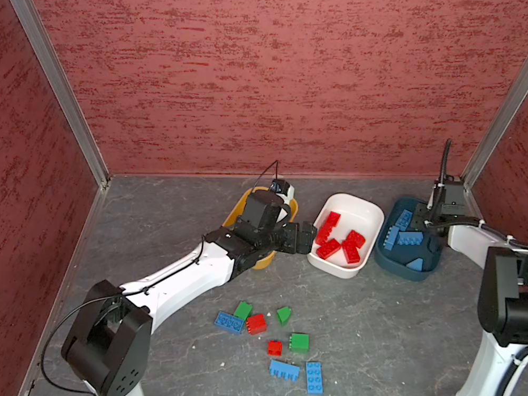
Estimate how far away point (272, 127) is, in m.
1.113
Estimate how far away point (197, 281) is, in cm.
56.0
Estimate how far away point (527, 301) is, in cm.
54.2
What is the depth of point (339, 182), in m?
1.228
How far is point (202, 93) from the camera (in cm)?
103.5
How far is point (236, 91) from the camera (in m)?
1.020
